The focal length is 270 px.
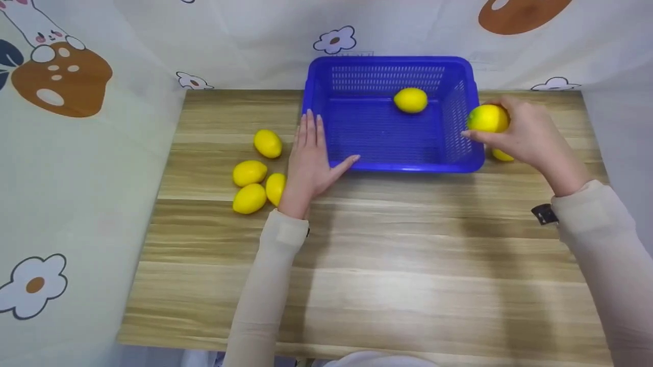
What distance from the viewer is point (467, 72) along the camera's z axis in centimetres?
55.5

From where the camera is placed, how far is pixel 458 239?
1.787 ft

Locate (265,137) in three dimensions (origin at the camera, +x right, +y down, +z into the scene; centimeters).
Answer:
(-14.7, -10.1, 60.4)

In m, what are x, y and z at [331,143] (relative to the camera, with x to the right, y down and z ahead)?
(0.002, -0.090, 0.633)

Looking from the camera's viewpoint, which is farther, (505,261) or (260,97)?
(260,97)

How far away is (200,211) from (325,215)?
11.08 inches

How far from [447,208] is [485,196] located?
0.088 m

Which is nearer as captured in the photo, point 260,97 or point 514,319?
point 514,319

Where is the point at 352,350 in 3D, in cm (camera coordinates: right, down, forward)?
(4.0, 30.6, 48.3)

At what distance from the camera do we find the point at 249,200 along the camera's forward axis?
21.85 inches

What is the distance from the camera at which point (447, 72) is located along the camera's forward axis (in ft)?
1.939

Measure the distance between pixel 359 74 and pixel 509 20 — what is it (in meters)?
0.295

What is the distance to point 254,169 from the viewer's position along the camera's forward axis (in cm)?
58.1

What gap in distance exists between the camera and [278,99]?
708 millimetres

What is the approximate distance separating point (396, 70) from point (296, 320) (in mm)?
572

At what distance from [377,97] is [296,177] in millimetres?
336

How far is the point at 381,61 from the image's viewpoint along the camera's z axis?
0.591 meters

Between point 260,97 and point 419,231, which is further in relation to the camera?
point 260,97

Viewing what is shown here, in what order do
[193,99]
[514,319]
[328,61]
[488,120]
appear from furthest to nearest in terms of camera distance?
[193,99] > [328,61] > [514,319] > [488,120]

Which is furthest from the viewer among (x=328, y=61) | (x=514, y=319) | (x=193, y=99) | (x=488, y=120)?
(x=193, y=99)

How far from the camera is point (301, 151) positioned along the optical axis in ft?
1.614

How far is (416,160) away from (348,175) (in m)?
0.159

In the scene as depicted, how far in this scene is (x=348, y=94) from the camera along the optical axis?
66.6 centimetres
